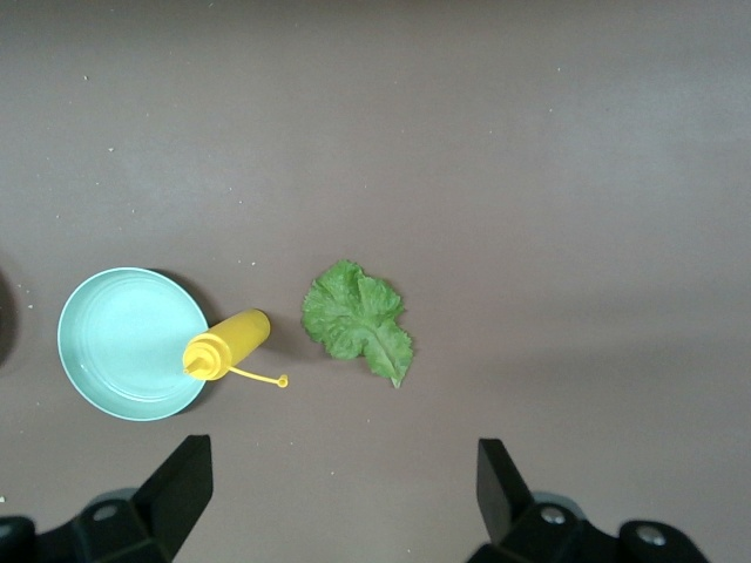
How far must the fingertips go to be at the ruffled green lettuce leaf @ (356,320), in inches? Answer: About 15.5 in.
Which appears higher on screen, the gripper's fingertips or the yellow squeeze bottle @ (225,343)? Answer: The yellow squeeze bottle @ (225,343).
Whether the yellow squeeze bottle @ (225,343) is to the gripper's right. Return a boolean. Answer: False
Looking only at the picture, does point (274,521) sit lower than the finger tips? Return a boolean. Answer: True.
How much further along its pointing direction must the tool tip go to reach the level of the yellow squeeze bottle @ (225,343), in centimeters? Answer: About 27.9 cm.
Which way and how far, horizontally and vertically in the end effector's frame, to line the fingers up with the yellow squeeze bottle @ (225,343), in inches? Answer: 5.3 in left, then 1.2 in down.
